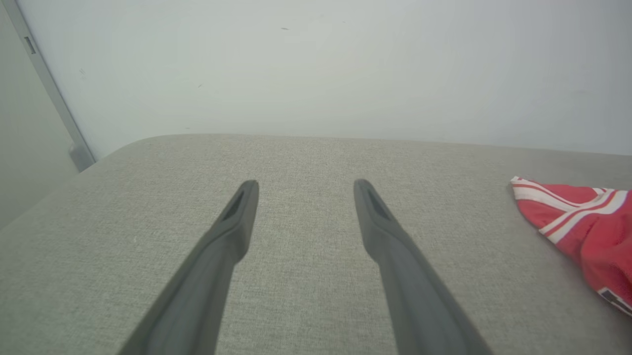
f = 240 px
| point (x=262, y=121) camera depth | 0.61 m |
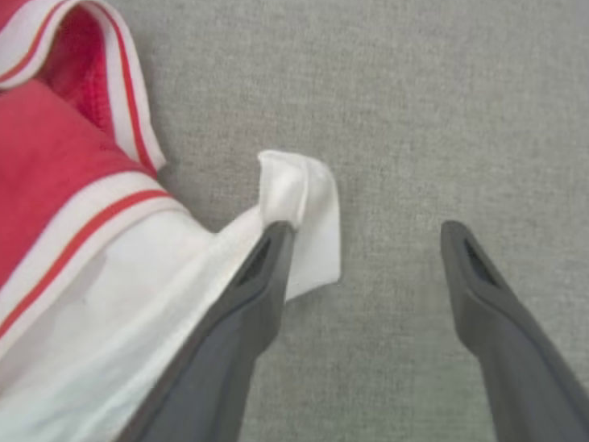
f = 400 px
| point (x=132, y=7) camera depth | 0.17 m |
